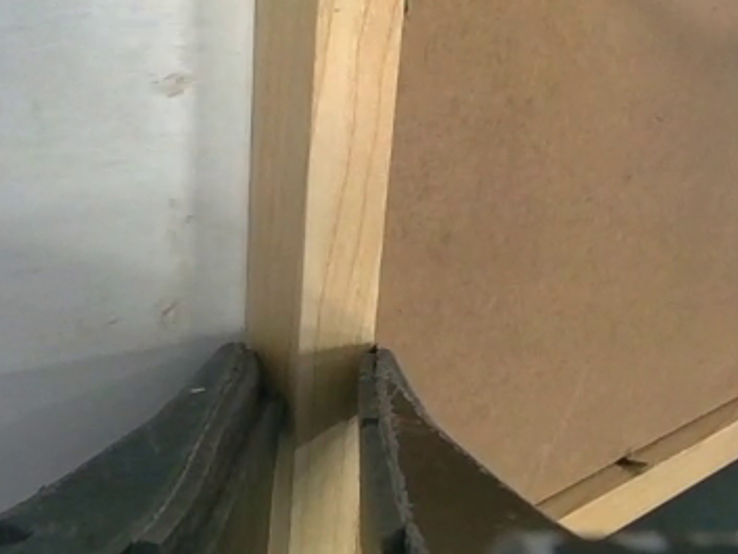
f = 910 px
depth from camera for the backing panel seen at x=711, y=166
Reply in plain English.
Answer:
It's roughly 20.7 cm from the lens.
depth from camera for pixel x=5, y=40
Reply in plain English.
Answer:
It's roughly 10.8 cm from the lens.
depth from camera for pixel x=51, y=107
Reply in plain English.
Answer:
It's roughly 11.4 cm from the lens.
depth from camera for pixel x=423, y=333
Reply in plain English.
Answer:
It's roughly 16.6 cm from the lens.
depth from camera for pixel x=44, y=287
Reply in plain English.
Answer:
It's roughly 12.3 cm from the lens.
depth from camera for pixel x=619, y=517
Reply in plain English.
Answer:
It's roughly 23.0 cm from the lens.
